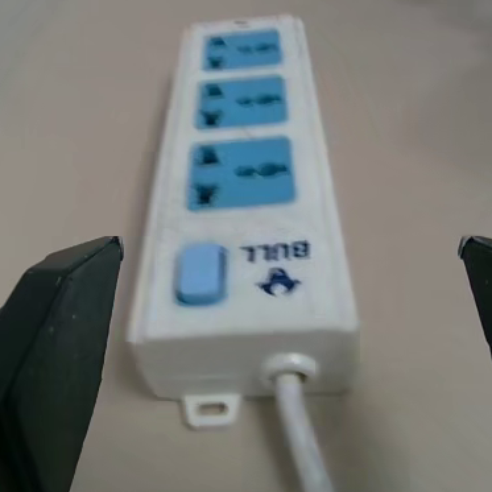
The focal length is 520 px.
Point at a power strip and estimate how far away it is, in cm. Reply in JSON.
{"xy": [243, 304], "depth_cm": 12.9}
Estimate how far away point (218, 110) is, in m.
0.188
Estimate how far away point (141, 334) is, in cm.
12.9
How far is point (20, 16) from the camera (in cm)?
35.3
